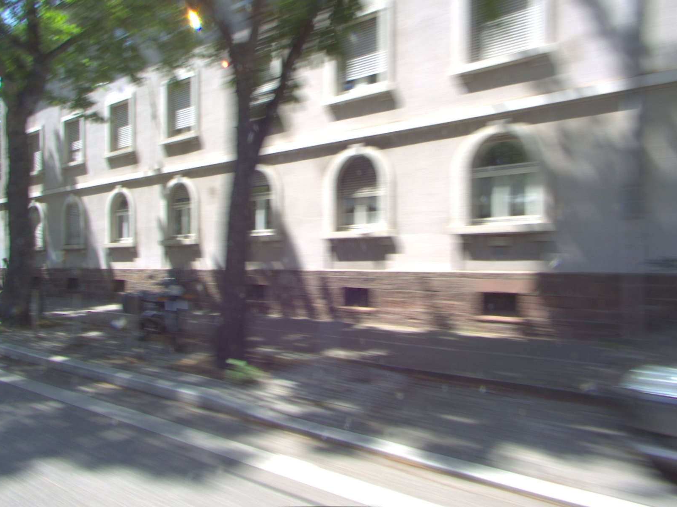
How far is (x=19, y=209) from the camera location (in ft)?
28.7

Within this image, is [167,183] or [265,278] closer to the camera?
[265,278]

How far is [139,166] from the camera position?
1354 centimetres

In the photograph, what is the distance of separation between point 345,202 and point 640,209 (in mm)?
5543

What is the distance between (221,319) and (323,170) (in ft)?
17.5

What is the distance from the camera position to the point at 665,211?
6.60 m

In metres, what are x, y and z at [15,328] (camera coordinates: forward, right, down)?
(8.22, -6.55, 1.46)

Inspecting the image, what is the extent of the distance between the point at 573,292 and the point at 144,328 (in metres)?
7.54

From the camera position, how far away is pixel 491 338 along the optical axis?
7359 mm

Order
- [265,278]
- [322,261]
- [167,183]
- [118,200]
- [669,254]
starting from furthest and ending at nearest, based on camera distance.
1. [118,200]
2. [167,183]
3. [265,278]
4. [322,261]
5. [669,254]

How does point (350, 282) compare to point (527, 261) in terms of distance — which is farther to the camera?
point (350, 282)

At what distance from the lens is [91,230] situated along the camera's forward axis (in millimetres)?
14925

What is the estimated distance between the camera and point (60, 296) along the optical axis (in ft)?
50.5

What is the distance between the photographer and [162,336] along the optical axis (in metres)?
7.72

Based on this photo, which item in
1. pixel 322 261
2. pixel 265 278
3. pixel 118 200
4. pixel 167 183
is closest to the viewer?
pixel 322 261

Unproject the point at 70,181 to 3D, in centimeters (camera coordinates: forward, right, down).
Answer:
(1570, -1026, -264)

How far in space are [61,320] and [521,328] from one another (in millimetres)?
9760

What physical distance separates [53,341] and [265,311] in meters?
4.63

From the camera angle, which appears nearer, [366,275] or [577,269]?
[577,269]

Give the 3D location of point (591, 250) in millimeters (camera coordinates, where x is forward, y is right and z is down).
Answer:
(7089, 4241, -47)

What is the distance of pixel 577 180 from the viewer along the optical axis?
23.6ft

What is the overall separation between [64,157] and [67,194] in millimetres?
1384

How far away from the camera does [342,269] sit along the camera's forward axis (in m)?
9.55
